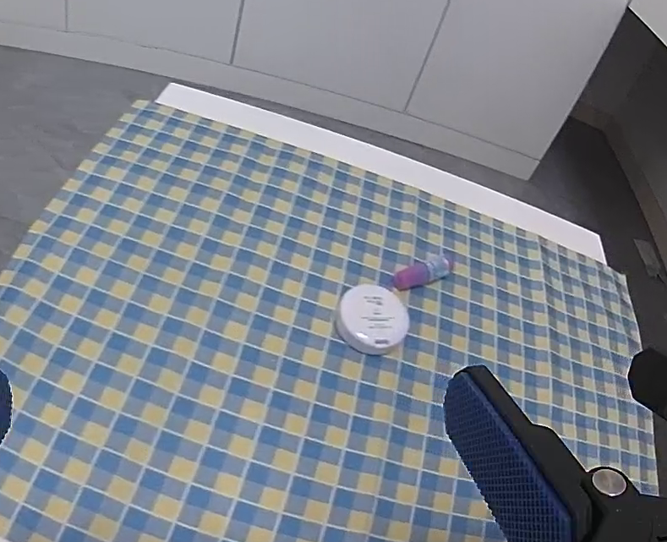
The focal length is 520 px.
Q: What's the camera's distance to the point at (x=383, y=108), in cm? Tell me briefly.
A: In camera coordinates, the point at (x=383, y=108) has a depth of 133.4 cm.
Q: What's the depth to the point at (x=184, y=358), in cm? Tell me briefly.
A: The point at (x=184, y=358) has a depth from the camera of 34.2 cm.
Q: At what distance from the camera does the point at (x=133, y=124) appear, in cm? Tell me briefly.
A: Looking through the camera, the point at (x=133, y=124) is about 46.7 cm away.
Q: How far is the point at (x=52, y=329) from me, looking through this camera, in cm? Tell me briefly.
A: The distance from the camera to the point at (x=52, y=329) is 31.9 cm.
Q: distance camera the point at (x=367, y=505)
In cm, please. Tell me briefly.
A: The point at (x=367, y=505) is at a depth of 32.0 cm.
